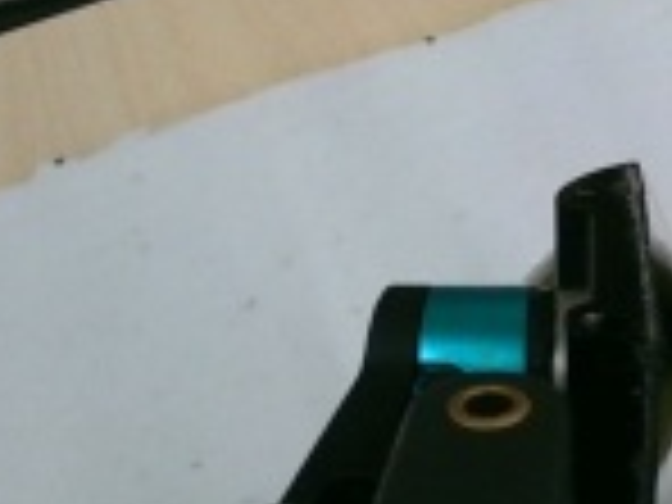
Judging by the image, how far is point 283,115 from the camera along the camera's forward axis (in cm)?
34.0

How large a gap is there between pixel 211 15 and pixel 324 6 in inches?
1.67

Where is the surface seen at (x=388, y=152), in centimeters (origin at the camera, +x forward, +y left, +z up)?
(32.6, -1.8, 3.3)

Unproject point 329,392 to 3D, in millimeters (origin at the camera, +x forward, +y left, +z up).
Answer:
(287, 0, -39)

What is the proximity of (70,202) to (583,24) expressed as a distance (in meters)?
0.18

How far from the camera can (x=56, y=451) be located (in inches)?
11.60

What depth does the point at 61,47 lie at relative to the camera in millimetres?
394

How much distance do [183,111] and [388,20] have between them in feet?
0.26

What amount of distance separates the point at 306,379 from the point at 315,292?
2.7cm

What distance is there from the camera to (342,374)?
28.9cm

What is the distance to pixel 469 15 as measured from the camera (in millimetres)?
368

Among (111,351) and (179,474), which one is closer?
(179,474)

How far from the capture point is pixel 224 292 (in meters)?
0.31

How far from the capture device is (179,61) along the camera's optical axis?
1.246 ft

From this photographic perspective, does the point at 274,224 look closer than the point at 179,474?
No

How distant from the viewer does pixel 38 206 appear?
33.8cm

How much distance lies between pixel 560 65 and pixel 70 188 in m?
0.16

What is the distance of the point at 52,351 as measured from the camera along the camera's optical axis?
0.31 metres

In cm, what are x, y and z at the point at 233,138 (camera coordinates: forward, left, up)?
(33.9, 3.1, 3.7)

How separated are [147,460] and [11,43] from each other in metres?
0.19
